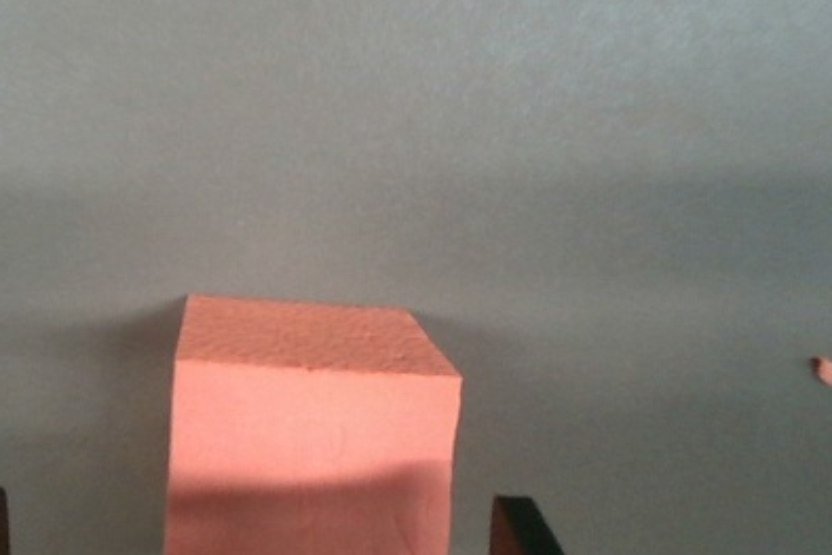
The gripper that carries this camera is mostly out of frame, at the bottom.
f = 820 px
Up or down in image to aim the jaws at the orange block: up
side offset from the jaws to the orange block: 1.1 centimetres to the right
